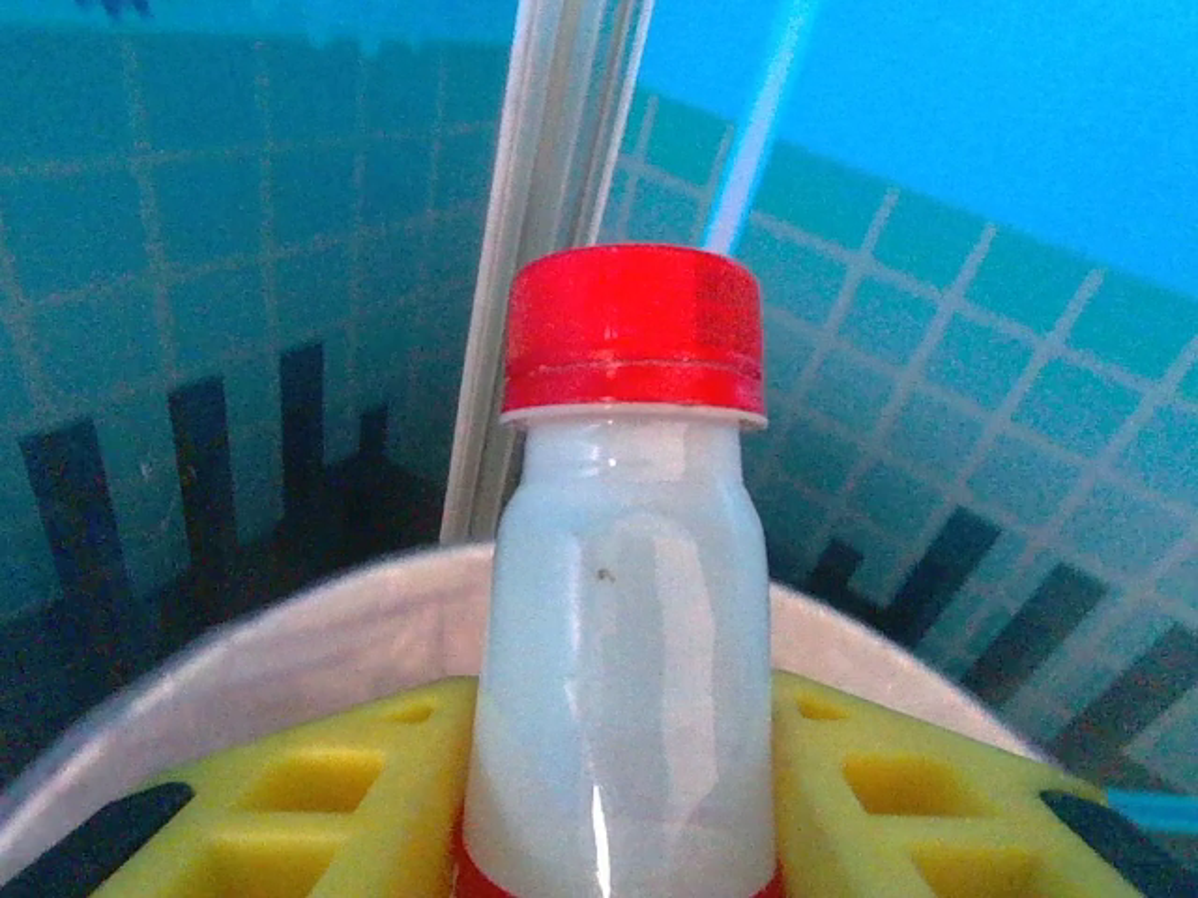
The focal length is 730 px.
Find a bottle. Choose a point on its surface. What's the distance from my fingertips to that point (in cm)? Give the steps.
Where the fingertips would meet: pixel (608, 715), depth: about 9.3 cm
Bottle: pixel (622, 781), depth: about 6.6 cm
Ahead = object depth - fingertip depth = 6.6 - 9.3 = -2.7 cm
Right of the fingertips: about 0.1 cm
Down from the fingertips: about -0.4 cm
Straight-line distance = sqrt(ahead^2 + right^2 + down^2) = sqrt((-2.7)^2 + 0.1^2 + (-0.4)^2) = 2.7 cm
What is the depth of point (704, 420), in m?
0.076
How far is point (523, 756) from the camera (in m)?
0.069
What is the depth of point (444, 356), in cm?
35.8
